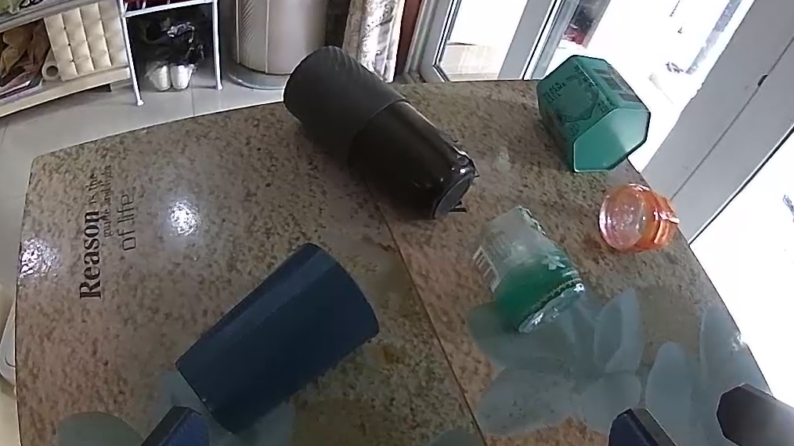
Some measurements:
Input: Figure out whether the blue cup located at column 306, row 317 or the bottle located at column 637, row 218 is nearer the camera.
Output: It looks like the blue cup is nearer.
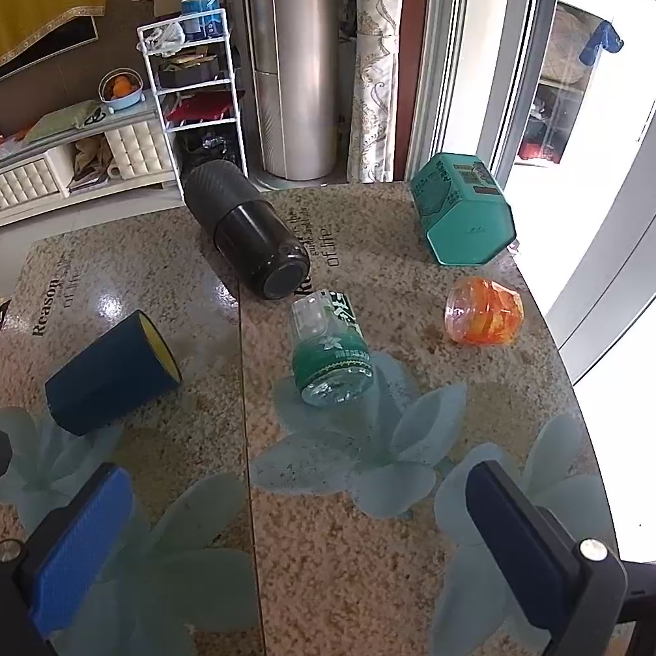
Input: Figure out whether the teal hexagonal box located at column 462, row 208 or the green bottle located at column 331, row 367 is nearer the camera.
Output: It looks like the green bottle is nearer.
